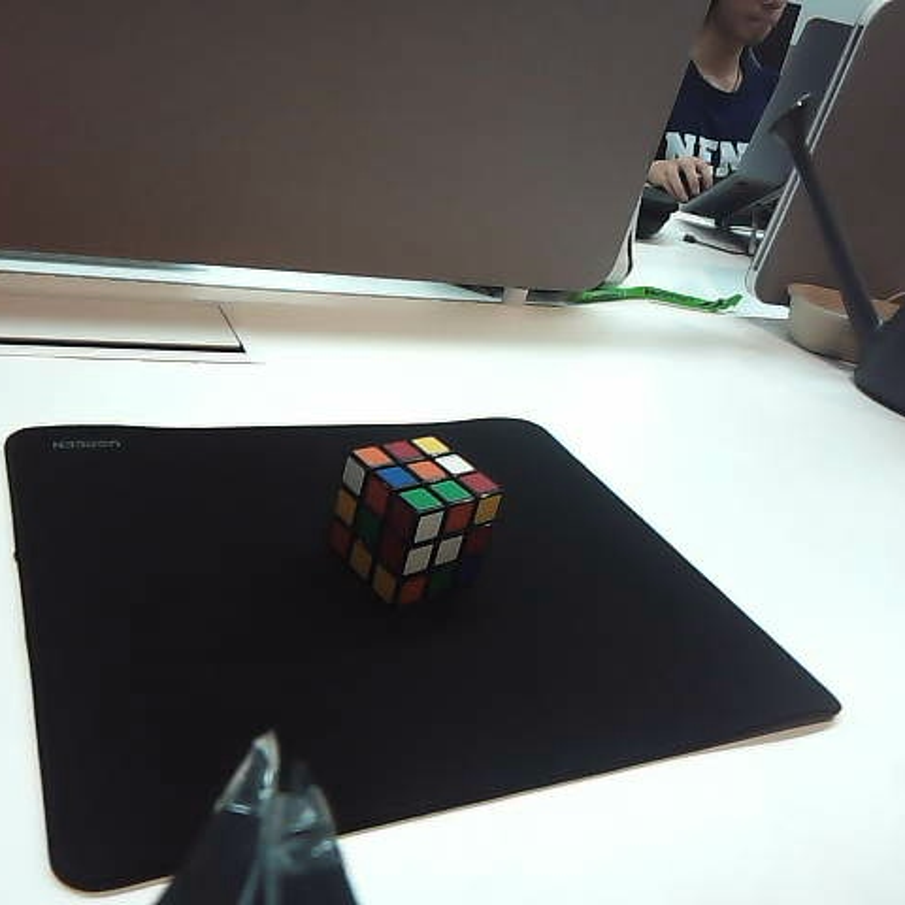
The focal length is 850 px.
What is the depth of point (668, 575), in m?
0.484
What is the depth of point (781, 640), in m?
0.458
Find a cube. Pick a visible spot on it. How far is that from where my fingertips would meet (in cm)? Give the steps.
Where the fingertips would meet: at (273, 797), depth ≈ 9.5 cm
Cube: at (413, 510), depth ≈ 38.9 cm
Ahead = object depth − fingertip depth = 38.9 − 9.5 = 29.4 cm
Right of the fingertips ≈ 3.5 cm
Down from the fingertips ≈ -1.3 cm
Distance = √(ahead² + right² + down²) = √(29.4² + 3.5² + (-1.3)²) = 29.6 cm
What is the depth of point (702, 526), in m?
0.547
